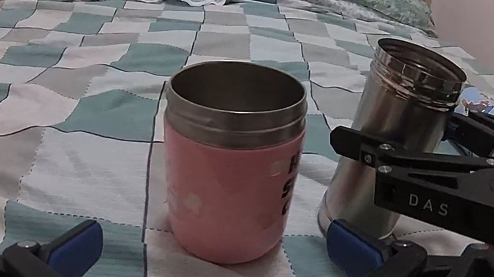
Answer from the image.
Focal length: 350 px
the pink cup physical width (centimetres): 7.4
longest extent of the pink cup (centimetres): 12.9
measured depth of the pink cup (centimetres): 16.7
